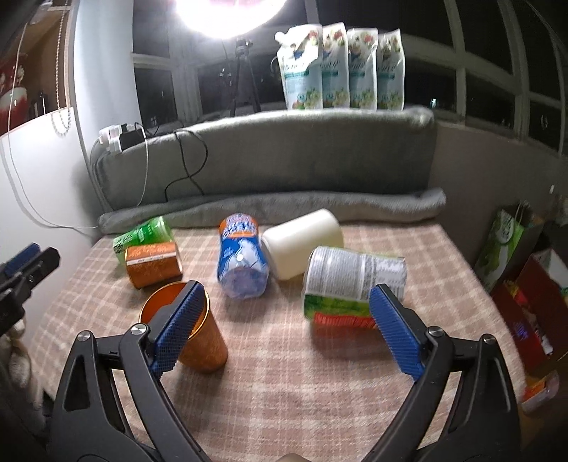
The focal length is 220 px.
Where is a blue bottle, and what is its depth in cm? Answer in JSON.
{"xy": [241, 263], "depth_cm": 23.9}
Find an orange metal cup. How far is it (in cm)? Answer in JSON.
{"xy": [199, 341], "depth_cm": 15.2}
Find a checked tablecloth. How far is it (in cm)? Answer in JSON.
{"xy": [291, 377], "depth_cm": 17.4}
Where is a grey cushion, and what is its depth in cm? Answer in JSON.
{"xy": [266, 160], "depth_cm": 39.5}
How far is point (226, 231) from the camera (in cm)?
30.3
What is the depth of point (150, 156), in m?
0.399
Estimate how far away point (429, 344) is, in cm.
5.9
